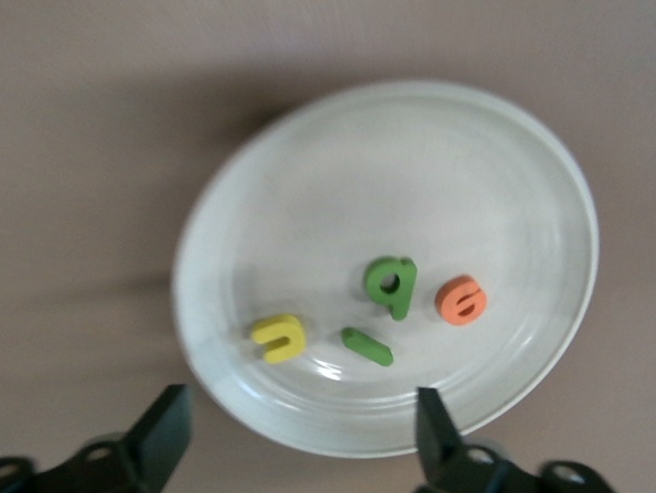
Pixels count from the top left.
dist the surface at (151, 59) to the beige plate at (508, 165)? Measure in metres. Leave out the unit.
0.162
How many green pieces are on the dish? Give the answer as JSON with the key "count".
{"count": 2}
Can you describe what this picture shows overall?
A round, pale dish sits on a plain brownish surface, with a few small colourful pieces shaped like letters or numbers lying in it. Two dark gripper fingers reach in from the bottom edge of the picture.
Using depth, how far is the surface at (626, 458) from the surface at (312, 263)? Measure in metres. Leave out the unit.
0.280
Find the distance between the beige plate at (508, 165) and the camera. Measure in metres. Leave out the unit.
0.195
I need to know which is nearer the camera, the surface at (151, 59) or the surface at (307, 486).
surface at (151, 59)
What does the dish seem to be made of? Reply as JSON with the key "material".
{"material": "plastic"}
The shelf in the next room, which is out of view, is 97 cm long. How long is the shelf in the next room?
The shelf in the next room is 97 cm long.
